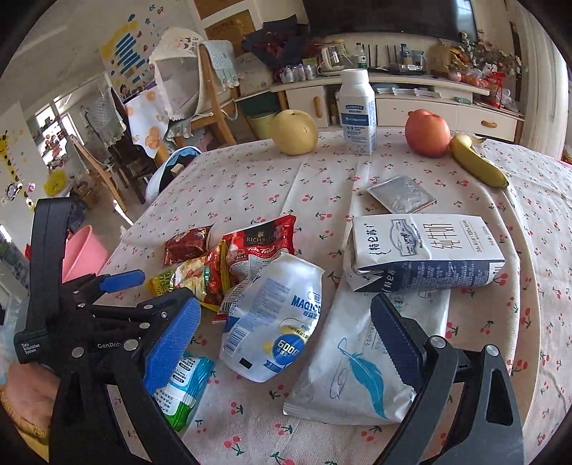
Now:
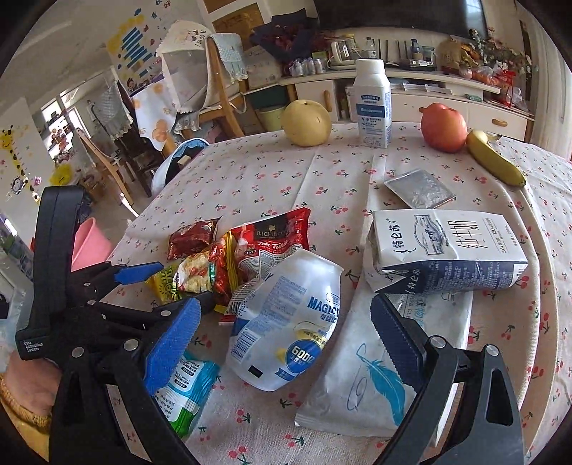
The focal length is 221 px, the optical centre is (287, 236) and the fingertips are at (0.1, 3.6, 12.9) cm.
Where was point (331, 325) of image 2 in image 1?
[313, 321]
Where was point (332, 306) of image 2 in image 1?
[313, 303]
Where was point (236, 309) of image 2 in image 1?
[227, 308]
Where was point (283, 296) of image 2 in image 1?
[269, 295]
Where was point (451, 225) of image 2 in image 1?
[426, 228]
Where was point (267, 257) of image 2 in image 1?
[256, 261]
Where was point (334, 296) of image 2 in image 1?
[315, 295]
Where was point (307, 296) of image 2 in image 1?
[291, 295]
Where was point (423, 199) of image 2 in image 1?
[403, 204]
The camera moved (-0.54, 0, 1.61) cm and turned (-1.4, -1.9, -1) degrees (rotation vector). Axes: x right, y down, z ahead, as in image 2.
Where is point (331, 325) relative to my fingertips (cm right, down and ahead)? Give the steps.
In image 1: (313, 321)
Lens distortion: too large to triangulate
Depth by eye ~ 12.4 cm
Right of the camera ~ 2.7 cm
Down from the camera ~ 5.4 cm
Offset = (right, down, depth) - fingertips = (2.7, 5.4, 12.4) - (0.1, 3.6, 12.9) = (2.6, 1.8, -0.5) cm
If I closed now, would that point be between the fingertips? maybe
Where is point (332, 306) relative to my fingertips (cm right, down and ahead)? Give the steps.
In image 1: (313, 303)
Lens distortion: small
Without the rotation = (313, 303) rotated by (1.4, 1.9, 1) degrees = (319, 298)
Parallax in x = 319 - 332 = -13 px
Pixels from centre = 319 - 287 = 32 px
Depth = (focal length * move right - pixels from centre * move ahead) / parallax = (221 * (-0.54) - 32 * 1.61) / (-13) = (-119.34 - 51.52) / (-13) = -170.86 / (-13) = 13.1 cm
Right of the camera ~ 2.8 cm
Down from the camera ~ 4.3 cm
Offset = (right, down, depth) - fingertips = (2.8, 4.3, 13.1) - (0.1, 3.6, 12.9) = (2.7, 0.7, 0.2) cm
If I closed now, would that point be between the fingertips? maybe
